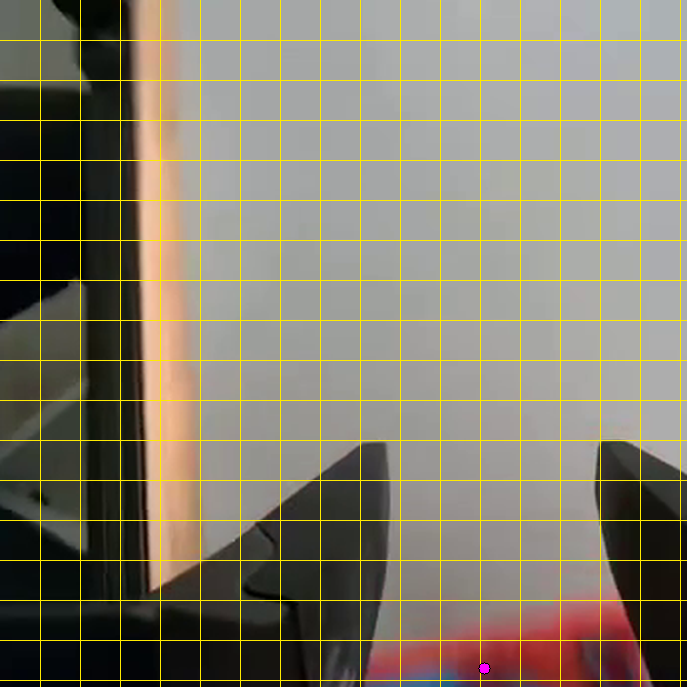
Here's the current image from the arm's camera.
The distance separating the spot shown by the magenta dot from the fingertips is 11 centimetres.
